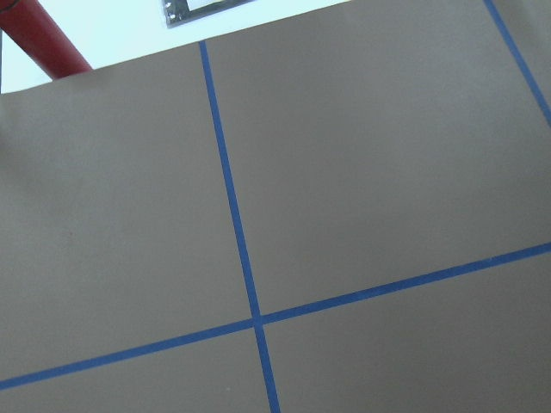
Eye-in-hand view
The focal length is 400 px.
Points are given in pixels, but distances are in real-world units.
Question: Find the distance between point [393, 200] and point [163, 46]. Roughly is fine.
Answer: 0.50 m

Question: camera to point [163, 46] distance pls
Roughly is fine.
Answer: 0.72 m

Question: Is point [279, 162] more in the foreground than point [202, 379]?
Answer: Nope

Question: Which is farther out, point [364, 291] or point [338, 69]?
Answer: Point [338, 69]

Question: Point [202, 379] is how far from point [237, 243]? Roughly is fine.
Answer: 0.15 m

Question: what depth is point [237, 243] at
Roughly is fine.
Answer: 0.48 m

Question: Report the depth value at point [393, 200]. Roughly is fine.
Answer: 0.47 m

